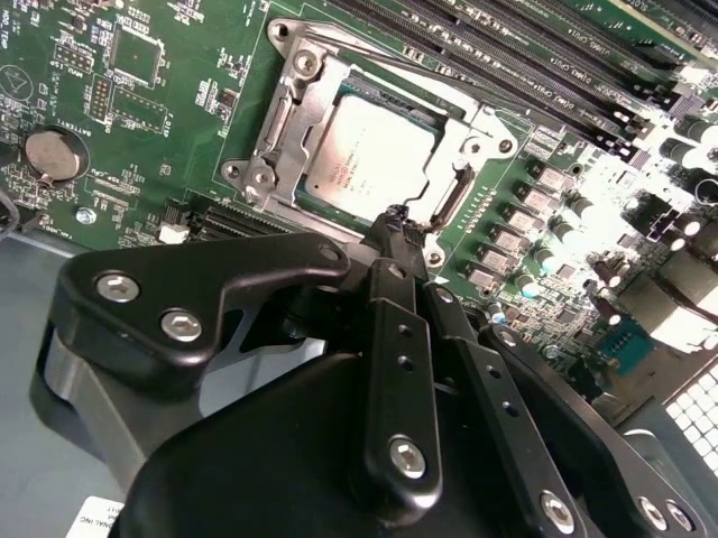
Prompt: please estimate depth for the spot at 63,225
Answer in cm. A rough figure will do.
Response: 19 cm

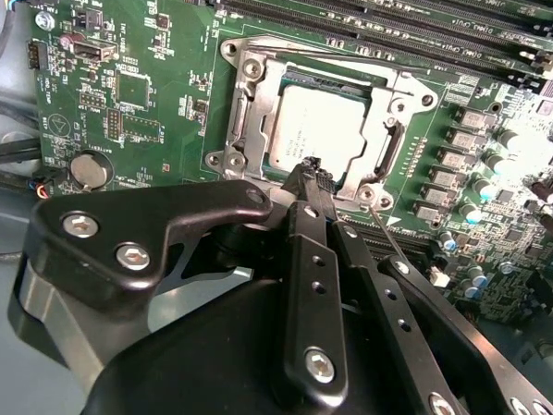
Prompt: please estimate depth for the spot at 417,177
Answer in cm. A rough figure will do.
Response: 19 cm

